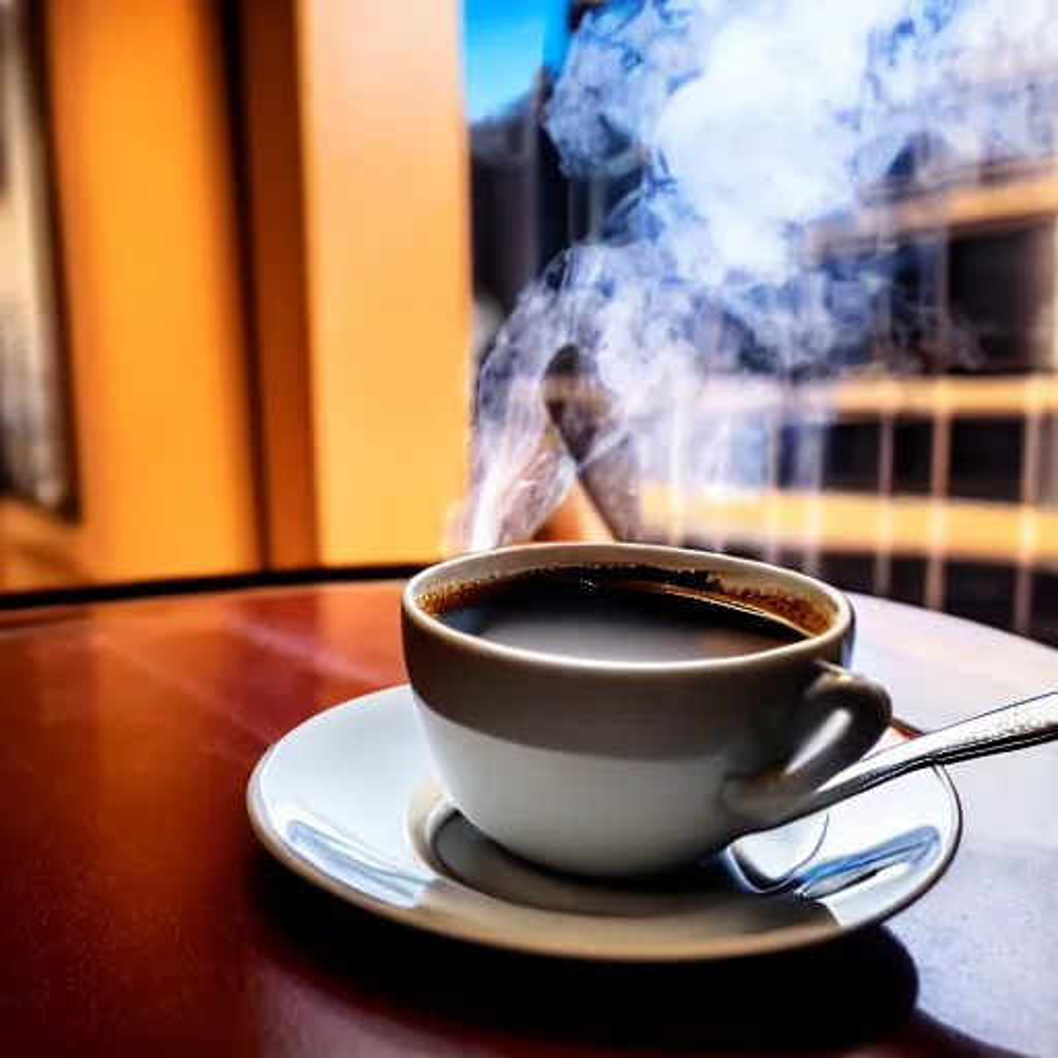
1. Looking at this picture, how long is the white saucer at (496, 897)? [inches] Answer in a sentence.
The physical length of the white saucer at (496, 897) comes to roughly 5.7 in.
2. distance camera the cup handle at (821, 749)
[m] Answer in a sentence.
The depth of the cup handle at (821, 749) is 0.376 m.
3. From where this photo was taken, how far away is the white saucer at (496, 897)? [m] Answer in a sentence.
From where the picture was taken, the white saucer at (496, 897) is about 0.373 m away.
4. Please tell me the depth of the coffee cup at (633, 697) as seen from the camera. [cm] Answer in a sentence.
The z-distance from the camera to the coffee cup at (633, 697) is 36.1 cm.
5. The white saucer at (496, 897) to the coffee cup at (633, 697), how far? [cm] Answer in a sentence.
The white saucer at (496, 897) and the coffee cup at (633, 697) are 5.2 cm apart.
